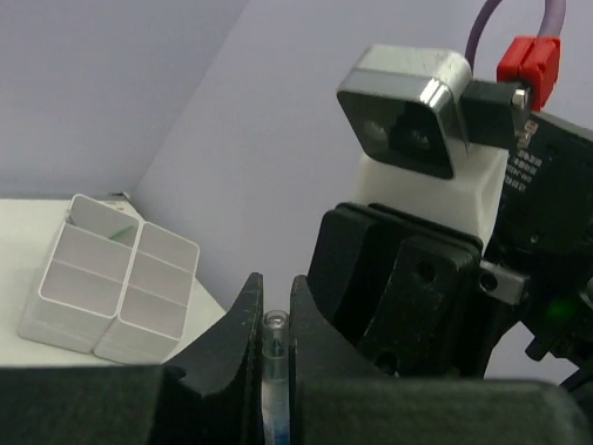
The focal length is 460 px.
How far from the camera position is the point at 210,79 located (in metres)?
0.94

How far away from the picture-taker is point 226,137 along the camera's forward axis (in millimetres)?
926

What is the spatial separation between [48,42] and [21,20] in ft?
0.16

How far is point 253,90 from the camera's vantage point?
2.949 feet

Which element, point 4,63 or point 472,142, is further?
point 4,63

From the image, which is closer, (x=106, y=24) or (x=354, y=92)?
(x=354, y=92)

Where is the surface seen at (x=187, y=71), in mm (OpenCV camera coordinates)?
(-209, -290, 886)

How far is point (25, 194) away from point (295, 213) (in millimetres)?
477

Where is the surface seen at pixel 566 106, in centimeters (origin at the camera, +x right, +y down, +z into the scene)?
(38.3, -16.5, 64.2)

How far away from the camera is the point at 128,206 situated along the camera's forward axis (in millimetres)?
956

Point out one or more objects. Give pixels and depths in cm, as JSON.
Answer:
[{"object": "white four-compartment tray", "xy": [108, 290], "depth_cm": 58.5}]

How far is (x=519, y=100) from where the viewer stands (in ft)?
0.47

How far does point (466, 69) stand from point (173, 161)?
2.957 ft

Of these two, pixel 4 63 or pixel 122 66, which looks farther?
pixel 122 66

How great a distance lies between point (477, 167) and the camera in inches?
6.51

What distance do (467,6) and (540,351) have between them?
63.4 centimetres

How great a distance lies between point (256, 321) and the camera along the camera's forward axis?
11.2 centimetres

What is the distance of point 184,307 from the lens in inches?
25.17
